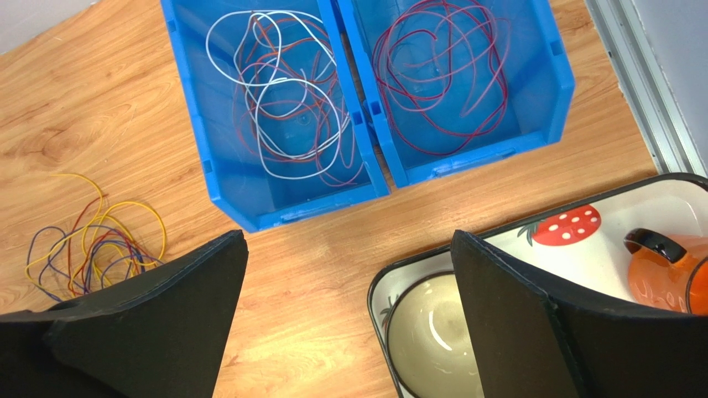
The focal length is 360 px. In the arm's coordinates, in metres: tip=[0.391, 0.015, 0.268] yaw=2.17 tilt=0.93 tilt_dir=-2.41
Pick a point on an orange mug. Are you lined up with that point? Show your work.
Orange mug: at (665, 265)
Spot straight below the gripper: (391, 220)
Error right in the picture ≈ 0.232 m
Error up in the picture ≈ -0.036 m
Picture right, in the arm's axes = (cos(yaw), sin(yaw)) = (cos(2.17), sin(2.17)) = (-0.564, 0.826)
Picture up, in the arm's axes = (-sin(yaw), cos(yaw)) = (-0.826, -0.564)
Move = error right × picture right + error up × picture up = 0.232 × (-0.564, 0.826) + (-0.036) × (-0.826, -0.564) = (-0.101, 0.212) m
New position = tip + move = (0.391, 0.015) + (-0.101, 0.212) = (0.290, 0.227) m
Distance to move = √((-0.101)² + 0.212²) = 0.235 m
Lined up (within 0.02 m)? 0.235 ≥ 0.02, so no
